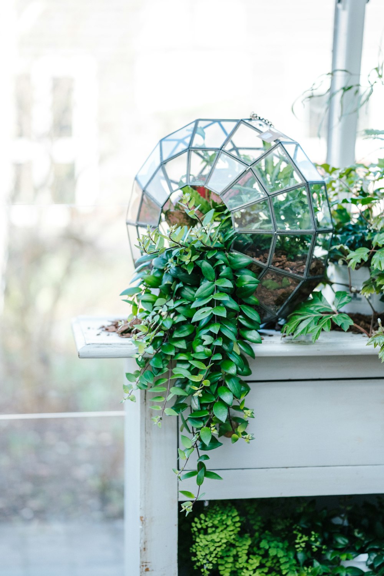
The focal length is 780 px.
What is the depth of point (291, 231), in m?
1.00
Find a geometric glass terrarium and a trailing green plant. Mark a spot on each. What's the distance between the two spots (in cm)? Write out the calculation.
Geometric glass terrarium: pixel (249, 196), depth ≈ 99.2 cm
Trailing green plant: pixel (196, 334), depth ≈ 97.0 cm
Offset across the image ≈ 18.6 cm
Depth offset = 99.2 − 97.0 = 2.2 cm
Distance = √(offset across the image² + depth offset²) = √(18.6² + 2.2²) = 18.7 cm
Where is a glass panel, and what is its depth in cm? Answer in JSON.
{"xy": [276, 171], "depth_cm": 101.5}
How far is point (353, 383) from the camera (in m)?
1.05
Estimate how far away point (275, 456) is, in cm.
104.2
